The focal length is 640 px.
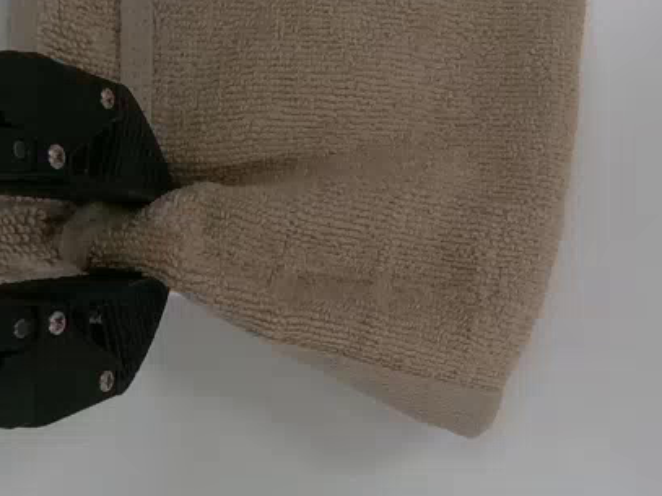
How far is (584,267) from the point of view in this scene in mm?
245

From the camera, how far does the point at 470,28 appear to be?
0.235 meters

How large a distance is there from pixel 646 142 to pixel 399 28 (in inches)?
4.44

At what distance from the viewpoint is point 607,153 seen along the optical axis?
245 mm

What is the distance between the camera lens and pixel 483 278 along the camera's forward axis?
0.654 ft

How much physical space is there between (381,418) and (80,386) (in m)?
0.118

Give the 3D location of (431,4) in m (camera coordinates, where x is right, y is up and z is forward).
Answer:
(0.037, 0.091, 0.233)

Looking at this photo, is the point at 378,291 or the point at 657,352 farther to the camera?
the point at 657,352

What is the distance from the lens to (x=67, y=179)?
14.7cm

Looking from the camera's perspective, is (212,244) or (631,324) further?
(631,324)

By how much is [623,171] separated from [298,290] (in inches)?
5.68

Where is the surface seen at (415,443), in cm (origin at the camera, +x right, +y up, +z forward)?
(3.1, -7.2, 23.4)

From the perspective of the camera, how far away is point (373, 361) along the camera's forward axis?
0.193 metres

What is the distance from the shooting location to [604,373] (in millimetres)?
248

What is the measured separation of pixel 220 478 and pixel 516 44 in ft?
0.616

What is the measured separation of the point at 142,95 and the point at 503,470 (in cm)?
18.4

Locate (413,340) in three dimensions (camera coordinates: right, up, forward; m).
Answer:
(0.025, -0.028, 0.194)

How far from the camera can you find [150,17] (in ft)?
0.643

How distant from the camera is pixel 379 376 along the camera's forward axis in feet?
0.641

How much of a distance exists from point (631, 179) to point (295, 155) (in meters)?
0.139

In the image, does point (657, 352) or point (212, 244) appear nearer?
point (212, 244)
